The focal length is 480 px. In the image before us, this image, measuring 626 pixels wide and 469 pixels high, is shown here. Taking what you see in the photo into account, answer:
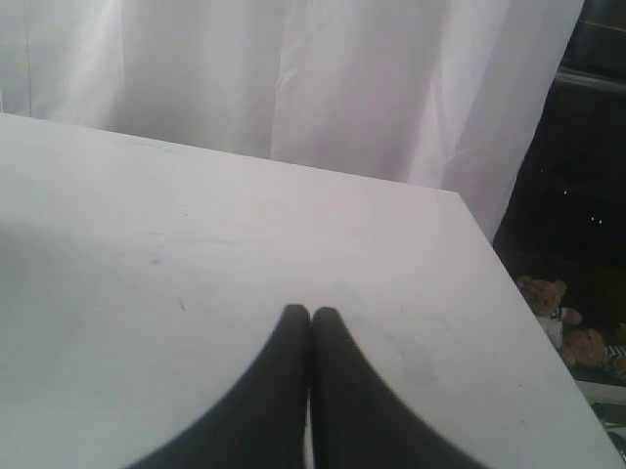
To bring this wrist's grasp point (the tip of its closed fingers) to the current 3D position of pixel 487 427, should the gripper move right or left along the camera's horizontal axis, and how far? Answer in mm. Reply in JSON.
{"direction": "right", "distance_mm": 128}

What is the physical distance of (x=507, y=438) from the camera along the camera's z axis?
348 millimetres

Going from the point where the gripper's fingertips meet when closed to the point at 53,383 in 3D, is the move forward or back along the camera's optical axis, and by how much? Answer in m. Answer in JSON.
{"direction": "forward", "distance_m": 0.202}

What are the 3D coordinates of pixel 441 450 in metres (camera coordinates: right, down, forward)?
(0.017, 0.031, 0.064)

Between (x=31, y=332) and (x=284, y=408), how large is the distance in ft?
1.152

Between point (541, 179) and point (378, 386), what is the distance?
1.549 metres

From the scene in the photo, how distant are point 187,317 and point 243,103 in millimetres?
448

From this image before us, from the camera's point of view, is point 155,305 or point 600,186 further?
point 600,186

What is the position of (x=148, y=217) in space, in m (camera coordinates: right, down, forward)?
(-0.179, 0.004, 0.527)

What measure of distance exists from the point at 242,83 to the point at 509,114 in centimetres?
42.3

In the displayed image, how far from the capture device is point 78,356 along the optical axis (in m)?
0.345

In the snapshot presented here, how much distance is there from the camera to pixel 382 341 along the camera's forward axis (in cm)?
41.6

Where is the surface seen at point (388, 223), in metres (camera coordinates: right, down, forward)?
(0.099, 0.012, 0.621)

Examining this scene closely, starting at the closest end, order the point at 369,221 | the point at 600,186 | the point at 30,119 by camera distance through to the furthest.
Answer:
the point at 369,221 → the point at 30,119 → the point at 600,186

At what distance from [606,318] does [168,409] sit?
1671 mm

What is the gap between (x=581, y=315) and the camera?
5.225 feet

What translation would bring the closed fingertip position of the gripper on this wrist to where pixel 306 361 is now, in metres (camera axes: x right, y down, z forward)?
(0.000, -0.004, -0.028)

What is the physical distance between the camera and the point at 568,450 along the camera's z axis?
0.347 m

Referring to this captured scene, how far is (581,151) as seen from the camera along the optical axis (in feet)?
4.650

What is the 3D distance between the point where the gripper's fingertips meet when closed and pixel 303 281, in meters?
0.355

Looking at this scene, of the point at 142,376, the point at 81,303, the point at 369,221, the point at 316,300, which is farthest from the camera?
the point at 369,221

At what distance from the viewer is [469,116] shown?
0.767m

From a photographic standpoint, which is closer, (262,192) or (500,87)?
(262,192)

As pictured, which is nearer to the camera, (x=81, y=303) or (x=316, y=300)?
(x=81, y=303)

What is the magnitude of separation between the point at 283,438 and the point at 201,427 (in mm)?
12

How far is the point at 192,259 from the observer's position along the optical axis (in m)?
0.472

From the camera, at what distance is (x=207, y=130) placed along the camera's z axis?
782mm
